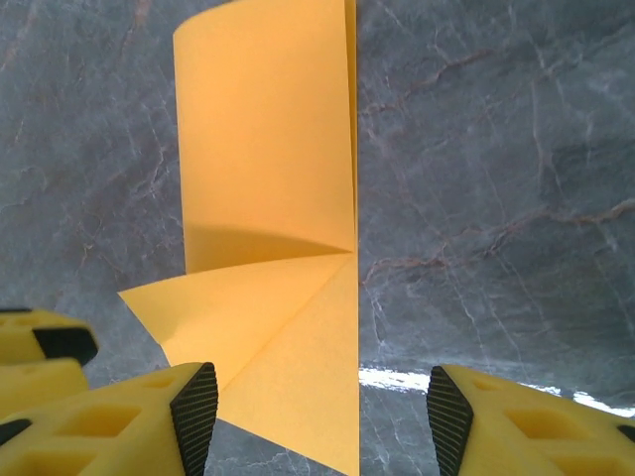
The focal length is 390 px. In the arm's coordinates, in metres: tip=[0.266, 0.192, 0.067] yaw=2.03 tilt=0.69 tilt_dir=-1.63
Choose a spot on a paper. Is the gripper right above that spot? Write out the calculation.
Paper: pixel (269, 149)
Where the gripper would land: (409, 319)
Offset right in the picture ≈ -0.062 m
Offset up in the picture ≈ 0.061 m
Picture right, in the arm's axes = (cos(yaw), sin(yaw)) = (cos(2.03), sin(2.03)) = (-0.443, 0.896)
Picture up, in the arm's axes = (-sin(yaw), cos(yaw)) = (-0.896, -0.443)
Move = offset right × picture right + offset up × picture up = -0.062 × (-0.443, 0.896) + 0.061 × (-0.896, -0.443) = (-0.027, -0.083) m
Target = tip + move = (0.266, 0.192) + (-0.027, -0.083) = (0.239, 0.109) m
Length of the move = √((-0.027)² + (-0.083)²) = 0.087 m
Lined up (within 0.02 m)? 0.087 ≥ 0.02, so no
